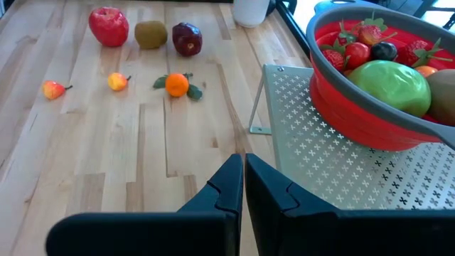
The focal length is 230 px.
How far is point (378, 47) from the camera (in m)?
0.246
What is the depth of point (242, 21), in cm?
62.4
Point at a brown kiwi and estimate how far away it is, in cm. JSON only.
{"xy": [151, 35], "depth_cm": 49.0}
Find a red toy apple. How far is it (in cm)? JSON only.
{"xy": [107, 26], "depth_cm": 47.6}
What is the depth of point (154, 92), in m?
0.449
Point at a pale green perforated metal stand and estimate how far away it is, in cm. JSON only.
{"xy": [312, 156], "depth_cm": 23.5}
